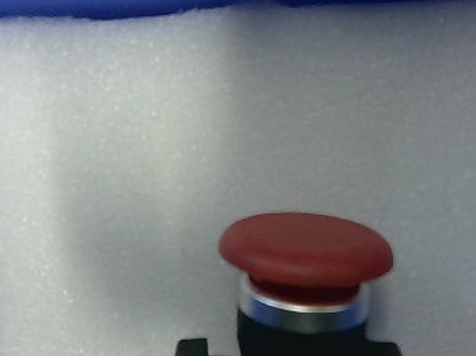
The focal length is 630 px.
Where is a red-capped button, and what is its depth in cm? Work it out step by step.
Location: (290, 249)
Edge pixels: (219, 250), (391, 250)
Apparent size = 391 - 219 = 172 px
Real size ~ 3.7 cm
Distance = focal length * real size / apparent size = 630 * 3.7 / 172 = 13.6 cm
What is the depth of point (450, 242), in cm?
16.8
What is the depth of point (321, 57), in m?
0.163
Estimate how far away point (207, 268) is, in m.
0.171
